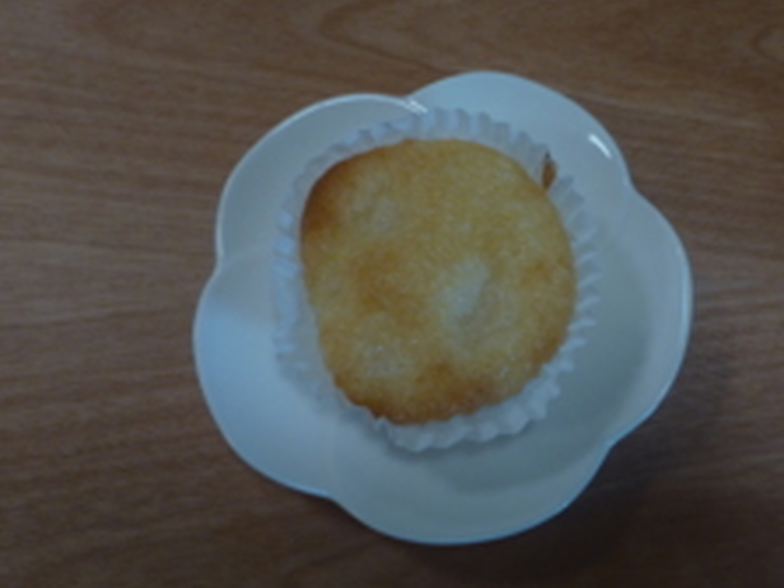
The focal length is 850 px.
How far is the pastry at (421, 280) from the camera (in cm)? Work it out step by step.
Edges: (437, 139), (437, 419)
Actual size ≈ 7.3 cm
Size in pixels = 419 − 139 = 280 px
Depth = focal length × actual size ÷ size in pixels = 850 × 7.3 ÷ 280 = 22.2 cm
